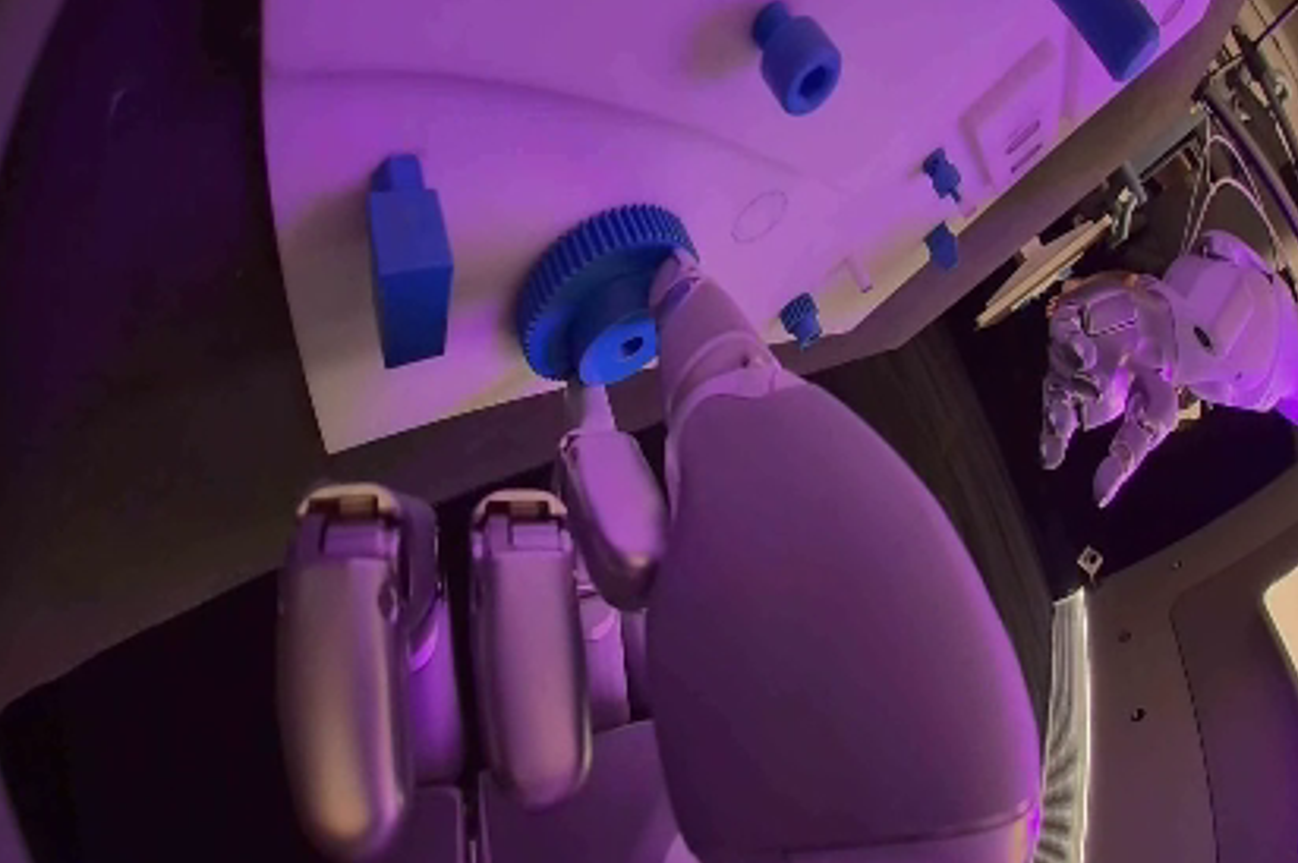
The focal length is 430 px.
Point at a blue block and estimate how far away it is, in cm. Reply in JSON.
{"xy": [411, 253], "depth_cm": 5.5}
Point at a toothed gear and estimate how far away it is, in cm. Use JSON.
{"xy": [603, 291], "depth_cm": 11.1}
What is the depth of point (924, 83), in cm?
10.6
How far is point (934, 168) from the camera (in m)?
0.158
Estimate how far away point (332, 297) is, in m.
0.073
